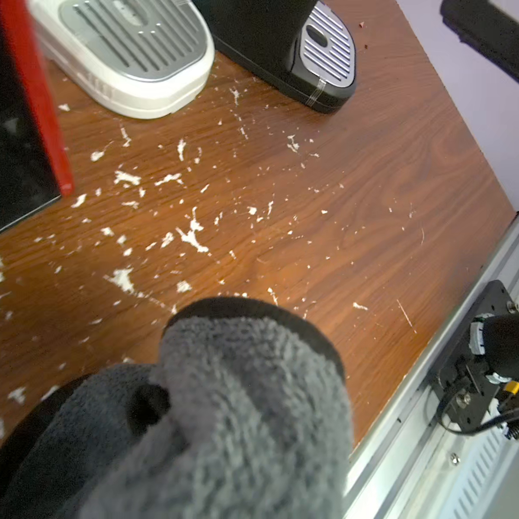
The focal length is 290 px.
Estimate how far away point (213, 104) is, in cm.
25.0
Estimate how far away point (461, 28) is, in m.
0.122
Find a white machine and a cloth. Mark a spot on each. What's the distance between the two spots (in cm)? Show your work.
White machine: at (135, 49), depth ~ 20.1 cm
Cloth: at (213, 433), depth ~ 4.8 cm
Difference in the image plane ~ 18.2 cm
Depth difference = 20.1 - 4.8 = 15.3 cm
Total distance = sqrt(difference in the image plane**2 + depth difference**2) = sqrt(18.2**2 + 15.3**2) = 23.8 cm
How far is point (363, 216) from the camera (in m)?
0.299
